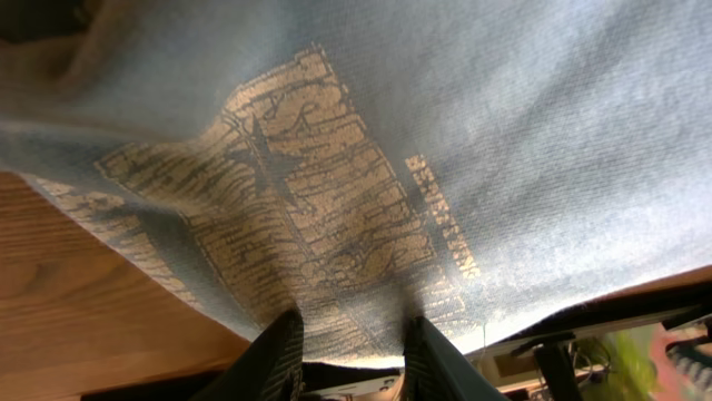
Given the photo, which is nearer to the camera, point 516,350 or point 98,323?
point 98,323

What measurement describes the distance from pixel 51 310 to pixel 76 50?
5.63 inches

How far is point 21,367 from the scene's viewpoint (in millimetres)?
208

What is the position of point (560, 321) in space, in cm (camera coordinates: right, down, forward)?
(18.6, 11.0, 33.0)

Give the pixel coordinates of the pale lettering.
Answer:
(312, 201)

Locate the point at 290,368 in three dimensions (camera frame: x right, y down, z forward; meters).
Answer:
(-0.015, 0.038, 0.082)

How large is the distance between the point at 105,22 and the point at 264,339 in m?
0.067

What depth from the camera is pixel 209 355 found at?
0.258 m

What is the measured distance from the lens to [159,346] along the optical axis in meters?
0.223

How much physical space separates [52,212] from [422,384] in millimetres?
115

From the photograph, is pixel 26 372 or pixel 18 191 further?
pixel 26 372

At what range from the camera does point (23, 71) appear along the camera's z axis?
7.0 centimetres

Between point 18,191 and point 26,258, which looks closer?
point 18,191

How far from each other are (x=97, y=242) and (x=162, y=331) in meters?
0.102

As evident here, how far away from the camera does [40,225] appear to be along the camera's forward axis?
11.1 centimetres

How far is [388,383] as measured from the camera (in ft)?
1.086

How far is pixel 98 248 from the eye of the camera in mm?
126

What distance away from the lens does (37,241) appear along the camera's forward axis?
11.7 centimetres
